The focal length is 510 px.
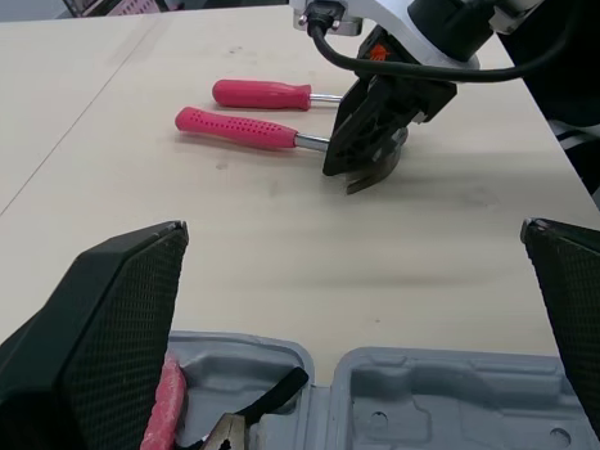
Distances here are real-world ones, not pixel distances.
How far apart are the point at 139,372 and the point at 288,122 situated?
0.352 m

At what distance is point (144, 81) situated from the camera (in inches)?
19.78

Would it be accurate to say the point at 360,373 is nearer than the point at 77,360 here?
No

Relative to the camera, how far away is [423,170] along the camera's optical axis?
1.132ft

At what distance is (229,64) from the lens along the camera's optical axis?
510 mm

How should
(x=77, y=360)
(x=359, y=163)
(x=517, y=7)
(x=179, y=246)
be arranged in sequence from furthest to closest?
(x=359, y=163) → (x=517, y=7) → (x=179, y=246) → (x=77, y=360)

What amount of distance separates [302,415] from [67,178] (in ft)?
0.907

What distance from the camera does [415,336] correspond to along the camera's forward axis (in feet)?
0.813

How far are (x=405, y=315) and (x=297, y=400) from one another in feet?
0.238

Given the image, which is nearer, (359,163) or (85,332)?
(85,332)

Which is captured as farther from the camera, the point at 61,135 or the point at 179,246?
the point at 61,135

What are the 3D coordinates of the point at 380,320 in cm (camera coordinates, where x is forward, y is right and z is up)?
(25.7, 4.0, -4.8)

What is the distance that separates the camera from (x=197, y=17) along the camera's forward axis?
25.02 inches

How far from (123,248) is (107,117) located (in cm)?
41.4

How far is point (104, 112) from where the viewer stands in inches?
18.23

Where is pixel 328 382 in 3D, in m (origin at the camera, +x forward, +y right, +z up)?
(0.235, 0.013, -0.071)

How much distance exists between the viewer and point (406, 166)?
1.152 ft

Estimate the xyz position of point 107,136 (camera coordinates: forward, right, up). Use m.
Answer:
(0.427, -0.162, 0.074)

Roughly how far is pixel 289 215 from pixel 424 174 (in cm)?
9.7

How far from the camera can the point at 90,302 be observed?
6.6 centimetres

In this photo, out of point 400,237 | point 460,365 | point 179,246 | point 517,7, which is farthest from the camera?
point 400,237

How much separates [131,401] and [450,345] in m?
0.193

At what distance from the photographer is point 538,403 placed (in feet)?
0.676
